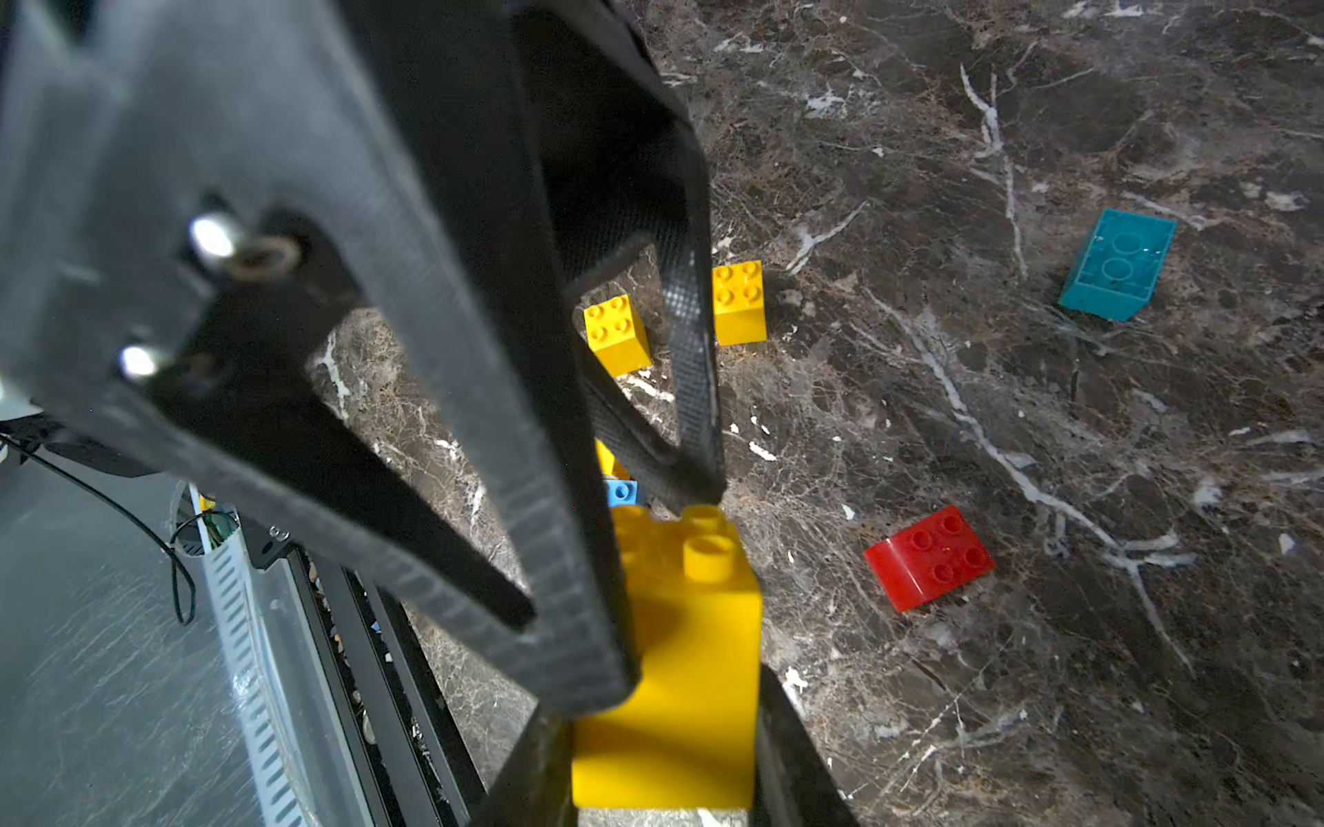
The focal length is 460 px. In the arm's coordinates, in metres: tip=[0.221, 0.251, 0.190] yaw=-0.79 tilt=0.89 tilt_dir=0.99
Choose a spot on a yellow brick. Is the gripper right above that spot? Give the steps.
Yellow brick: at (687, 646)
Spot straight below the gripper: (658, 689)
Error right in the image ≈ 0.011 m
Error up in the image ≈ 0.008 m
Image right, in the arm's axes = (cos(yaw), sin(yaw)) = (cos(-0.79), sin(-0.79)) = (0.704, -0.710)
Image up, in the arm's axes = (-sin(yaw), cos(yaw)) = (0.710, 0.704)
Move = error right * image right + error up * image up = 0.011 * (0.704, -0.710) + 0.008 * (0.710, 0.704) = (0.013, -0.002) m
Goal = tip + move = (0.221, 0.251) + (0.013, -0.002) = (0.234, 0.249) m
Distance to move = sqrt(0.013^2 + (-0.002)^2) = 0.013 m
Lined up (within 0.02 m)? 0.013 < 0.02, so yes
